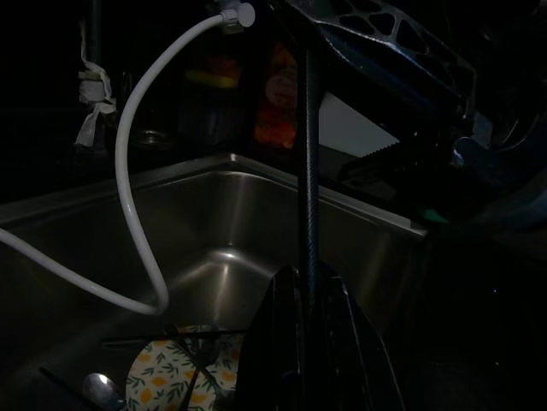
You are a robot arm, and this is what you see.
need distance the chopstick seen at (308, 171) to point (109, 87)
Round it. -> Around 40 centimetres.
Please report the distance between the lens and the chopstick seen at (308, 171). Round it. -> Around 9 centimetres.
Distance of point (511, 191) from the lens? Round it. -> Around 11 centimetres.
